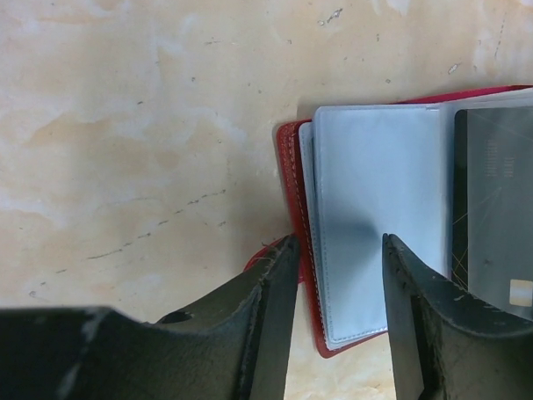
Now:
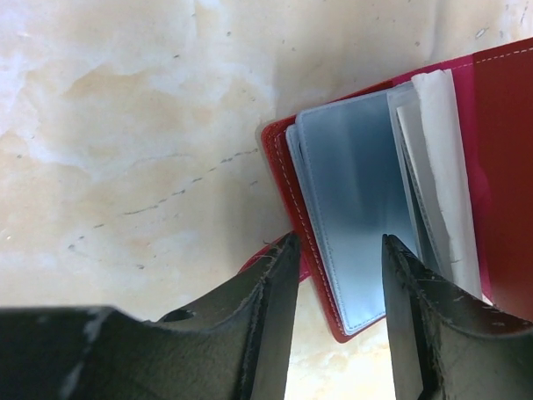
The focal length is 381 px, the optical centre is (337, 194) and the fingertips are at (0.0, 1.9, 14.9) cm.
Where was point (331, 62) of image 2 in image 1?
[299, 102]
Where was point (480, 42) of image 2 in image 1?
[454, 77]
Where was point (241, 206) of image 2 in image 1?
[208, 247]
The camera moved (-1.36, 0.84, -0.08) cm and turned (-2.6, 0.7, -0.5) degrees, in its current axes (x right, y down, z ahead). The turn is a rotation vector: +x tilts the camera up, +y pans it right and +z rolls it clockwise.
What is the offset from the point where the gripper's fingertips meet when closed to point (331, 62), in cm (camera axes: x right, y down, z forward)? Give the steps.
Same point in image 1: (299, 102)
Lens distortion: small
Without the rotation = (299, 102) rotated by (2.6, -0.7, 0.5) degrees = (295, 83)
Shift in x = 295 − 331 = -36 px
Pixels from centre = 295 − 337 = -42 px
Depth = (focal length × move right − pixels from centre × move ahead) ÷ shift = (381 × (-1.36) − (-42) × (-0.08)) ÷ (-36) = (-518.16 − 3.36) ÷ (-36) = -521.52 ÷ (-36) = 14.5 cm
Right of the camera = (x − centre x) × depth ÷ focal length = (331 − 337) × 14.5 ÷ 381 = -0.2 cm
Down from the camera = (y − centre y) × depth ÷ focal length = (62 − 194) × 14.5 ÷ 381 = -5.0 cm
Offset = (right, down, depth) − fingertips = (-0.2, -5.0, 14.5) − (0.0, 1.9, 14.9) = (-0.2, -6.9, -0.4) cm
Between the fingers? no
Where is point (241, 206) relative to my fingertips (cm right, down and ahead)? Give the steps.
Same point in image 1: (208, 247)
Lens distortion: small
Without the rotation = (208, 247) rotated by (2.6, -0.7, 0.5) degrees = (203, 229)
Shift in x = 203 − 241 = -38 px
Pixels from centre = 203 − 337 = -134 px
Depth = (focal length × move right − pixels from centre × move ahead) ÷ shift = (381 × (-1.36) − (-134) × (-0.08)) ÷ (-38) = (-518.16 − 10.72) ÷ (-38) = -528.88 ÷ (-38) = 13.9 cm
Right of the camera = (x − centre x) × depth ÷ focal length = (241 − 337) × 13.9 ÷ 381 = -3.5 cm
Down from the camera = (y − centre y) × depth ÷ focal length = (206 − 194) × 13.9 ÷ 381 = 0.4 cm
Offset = (right, down, depth) − fingertips = (-3.5, 0.4, 13.9) − (0.0, 1.9, 14.9) = (-3.5, -1.5, -1.0) cm
Between the fingers? maybe
